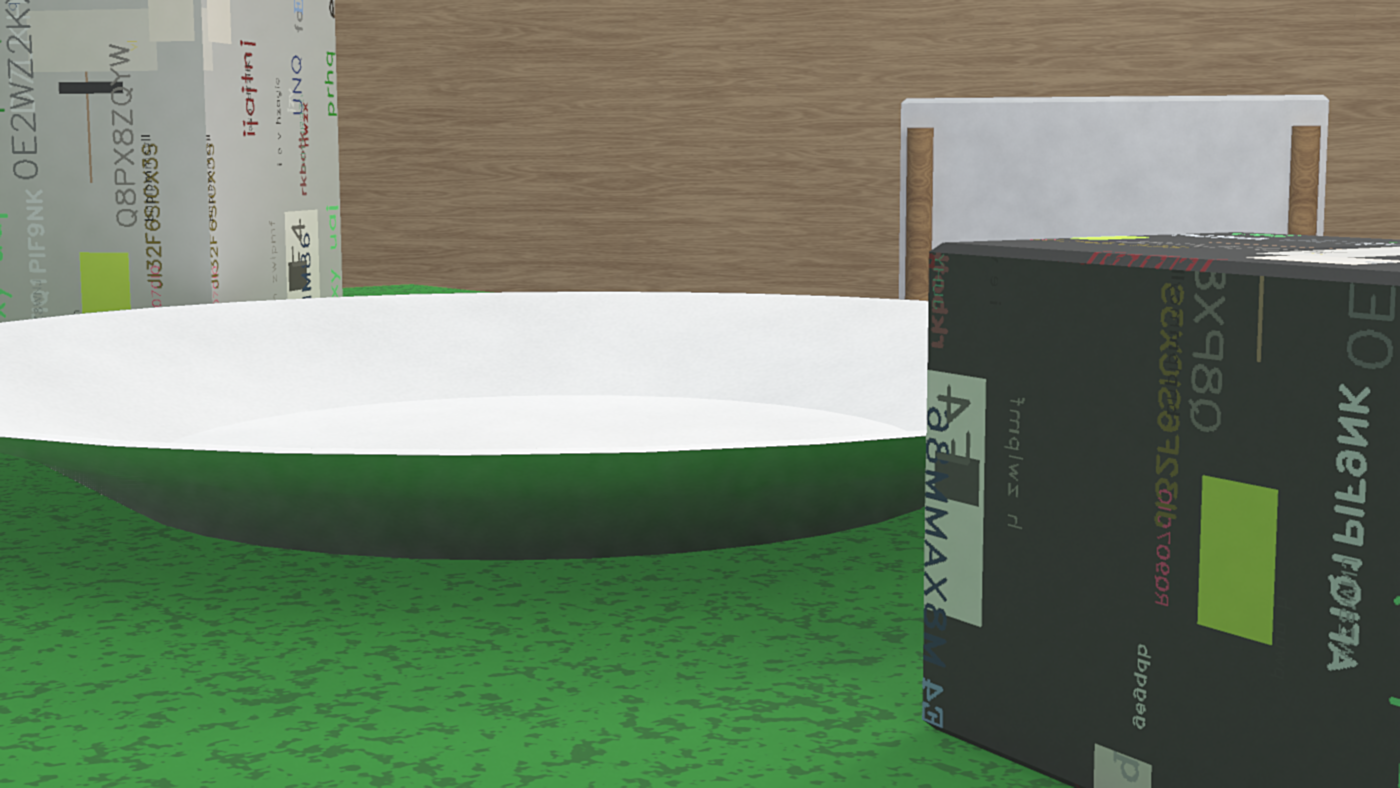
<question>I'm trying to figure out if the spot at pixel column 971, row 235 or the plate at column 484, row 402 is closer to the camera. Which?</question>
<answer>The plate at column 484, row 402.</answer>
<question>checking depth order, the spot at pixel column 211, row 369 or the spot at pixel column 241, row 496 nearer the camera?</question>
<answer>The spot at pixel column 241, row 496.</answer>
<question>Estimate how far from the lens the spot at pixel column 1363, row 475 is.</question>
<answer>Roughly 11.7 cm.</answer>
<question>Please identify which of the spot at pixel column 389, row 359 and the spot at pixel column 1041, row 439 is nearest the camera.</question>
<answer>The spot at pixel column 1041, row 439.</answer>
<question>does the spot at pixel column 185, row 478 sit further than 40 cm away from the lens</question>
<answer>No.</answer>
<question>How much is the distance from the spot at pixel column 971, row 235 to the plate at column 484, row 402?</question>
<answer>Roughly 160.4 cm.</answer>
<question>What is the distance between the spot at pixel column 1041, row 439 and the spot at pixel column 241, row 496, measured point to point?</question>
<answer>Roughly 10.6 cm.</answer>
